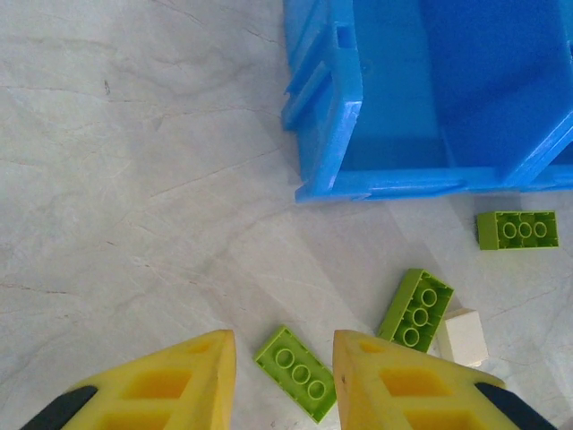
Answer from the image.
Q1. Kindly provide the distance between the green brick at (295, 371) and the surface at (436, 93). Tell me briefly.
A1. Looks like 10.0 inches.

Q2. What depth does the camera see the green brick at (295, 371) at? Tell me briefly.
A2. The camera is 9.4 inches from the green brick at (295, 371).

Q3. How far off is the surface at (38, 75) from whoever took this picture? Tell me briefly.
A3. That's 9.1 inches.

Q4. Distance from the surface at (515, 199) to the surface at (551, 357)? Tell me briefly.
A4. Somewhere around 5.6 inches.

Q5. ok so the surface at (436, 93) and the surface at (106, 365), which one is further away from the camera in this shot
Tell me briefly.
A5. It would be the surface at (436, 93).

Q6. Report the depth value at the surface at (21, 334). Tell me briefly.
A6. Roughly 8.4 inches.

